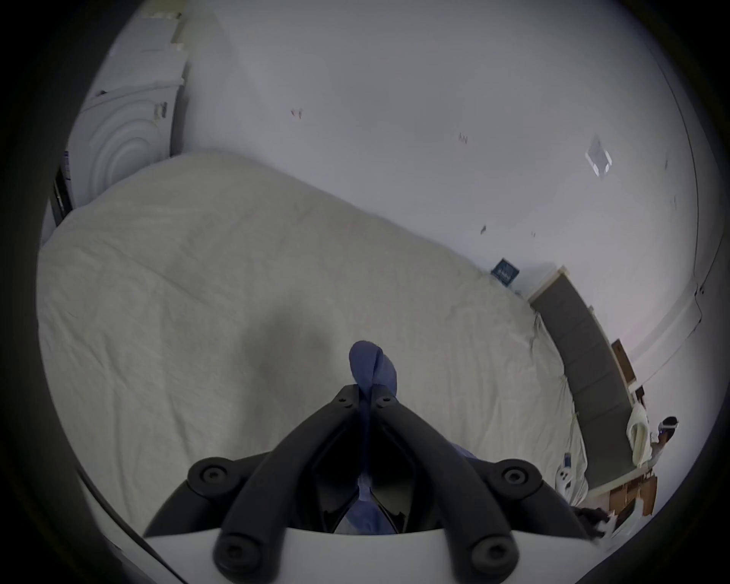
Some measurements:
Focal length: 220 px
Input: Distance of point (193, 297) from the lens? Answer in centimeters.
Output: Relative to the camera, point (193, 297) sits at a depth of 30.3 centimeters.
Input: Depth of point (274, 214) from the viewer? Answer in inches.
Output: Relative to the camera, point (274, 214) sits at a depth of 22.1 inches.
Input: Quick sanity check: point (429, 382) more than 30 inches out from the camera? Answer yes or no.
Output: No.
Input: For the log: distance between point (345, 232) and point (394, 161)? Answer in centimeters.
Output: Point (394, 161) lies at a distance from point (345, 232) of about 40.5 centimeters.
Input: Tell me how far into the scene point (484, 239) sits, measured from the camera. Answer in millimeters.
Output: Point (484, 239) is at a depth of 960 millimeters.
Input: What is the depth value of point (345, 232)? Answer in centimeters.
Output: From the viewpoint of this photo, point (345, 232) is 66.2 centimeters away.
